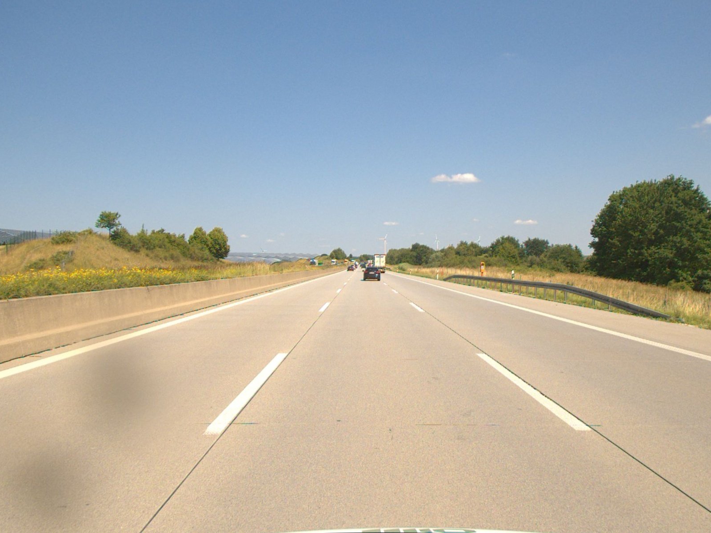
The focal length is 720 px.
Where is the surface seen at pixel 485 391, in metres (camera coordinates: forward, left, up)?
(8.72, -1.58, -1.45)

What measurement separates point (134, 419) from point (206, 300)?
1897cm

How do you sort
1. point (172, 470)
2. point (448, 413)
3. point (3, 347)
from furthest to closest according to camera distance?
point (3, 347), point (448, 413), point (172, 470)

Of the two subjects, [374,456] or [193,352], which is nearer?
[374,456]

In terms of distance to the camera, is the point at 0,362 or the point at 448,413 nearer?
the point at 448,413

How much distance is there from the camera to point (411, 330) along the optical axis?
17.0 m

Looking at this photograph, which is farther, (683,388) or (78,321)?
(78,321)

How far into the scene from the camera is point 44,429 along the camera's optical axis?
6.69 metres

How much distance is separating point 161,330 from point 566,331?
944 centimetres

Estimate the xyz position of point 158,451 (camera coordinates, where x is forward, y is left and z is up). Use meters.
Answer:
(5.92, 1.61, -1.43)

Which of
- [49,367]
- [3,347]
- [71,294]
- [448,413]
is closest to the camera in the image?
[448,413]

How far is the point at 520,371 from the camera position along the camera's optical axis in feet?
34.1

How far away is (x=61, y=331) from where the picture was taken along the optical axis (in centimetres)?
1352

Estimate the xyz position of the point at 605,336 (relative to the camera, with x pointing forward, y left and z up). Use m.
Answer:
(15.88, -5.59, -1.48)

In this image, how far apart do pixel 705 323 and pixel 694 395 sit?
39.8 feet

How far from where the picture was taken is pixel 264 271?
4428 cm

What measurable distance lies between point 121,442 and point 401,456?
2404 millimetres

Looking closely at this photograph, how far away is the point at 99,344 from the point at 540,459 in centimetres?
1027

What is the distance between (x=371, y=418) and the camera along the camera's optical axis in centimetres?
713

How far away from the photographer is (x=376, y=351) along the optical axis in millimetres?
12752

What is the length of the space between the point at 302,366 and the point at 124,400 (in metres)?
3.22

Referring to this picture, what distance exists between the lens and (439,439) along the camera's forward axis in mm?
6357

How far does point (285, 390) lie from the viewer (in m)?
8.86
